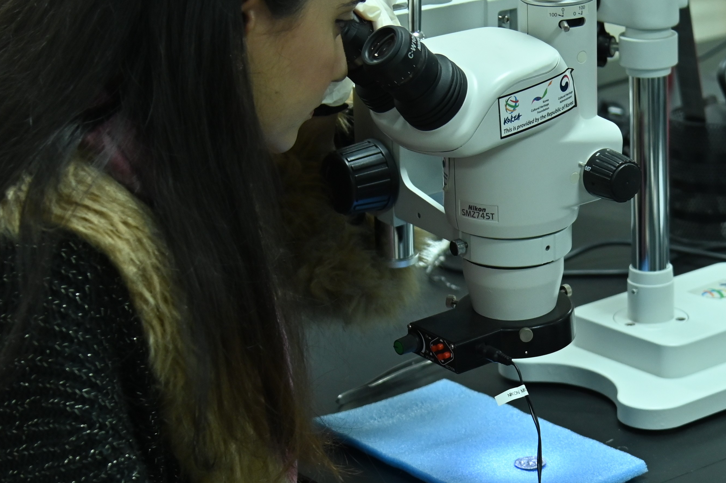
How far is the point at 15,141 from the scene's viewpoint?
1.02 m

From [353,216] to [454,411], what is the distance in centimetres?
20

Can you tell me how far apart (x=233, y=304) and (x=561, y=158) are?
336mm

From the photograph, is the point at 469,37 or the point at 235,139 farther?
the point at 469,37

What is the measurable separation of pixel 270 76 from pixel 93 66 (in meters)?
0.14

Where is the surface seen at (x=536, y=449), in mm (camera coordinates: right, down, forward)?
(151, 181, 1286)

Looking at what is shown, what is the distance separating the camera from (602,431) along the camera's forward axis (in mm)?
1342

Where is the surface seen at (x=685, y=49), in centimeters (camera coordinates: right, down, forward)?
(39, -23, 182)

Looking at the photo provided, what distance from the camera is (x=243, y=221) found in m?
1.06

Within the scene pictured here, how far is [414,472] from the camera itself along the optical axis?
127 centimetres

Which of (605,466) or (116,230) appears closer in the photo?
(116,230)

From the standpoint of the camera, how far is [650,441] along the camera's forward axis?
4.33 feet

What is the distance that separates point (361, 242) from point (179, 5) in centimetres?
41

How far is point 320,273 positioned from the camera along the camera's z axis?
53.9 inches

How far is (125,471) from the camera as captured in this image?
96cm

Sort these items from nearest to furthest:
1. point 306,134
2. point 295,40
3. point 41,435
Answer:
point 41,435 < point 295,40 < point 306,134

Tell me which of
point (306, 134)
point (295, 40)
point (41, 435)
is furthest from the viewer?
point (306, 134)

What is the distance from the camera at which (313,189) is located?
1.36 m

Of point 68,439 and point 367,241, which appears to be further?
point 367,241

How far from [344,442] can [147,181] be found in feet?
1.32

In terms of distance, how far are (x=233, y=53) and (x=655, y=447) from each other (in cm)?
54

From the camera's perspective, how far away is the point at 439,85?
3.77 feet

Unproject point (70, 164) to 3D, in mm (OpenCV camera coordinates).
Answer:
(-196, -51, 1012)
